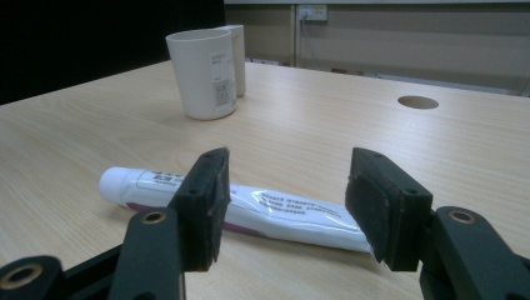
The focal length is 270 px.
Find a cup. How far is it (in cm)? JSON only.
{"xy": [199, 48], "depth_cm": 29.2}
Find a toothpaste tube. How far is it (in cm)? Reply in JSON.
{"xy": [275, 215], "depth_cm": 16.9}
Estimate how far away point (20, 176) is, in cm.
25.5
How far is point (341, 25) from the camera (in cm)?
151.7
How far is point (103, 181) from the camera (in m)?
0.192
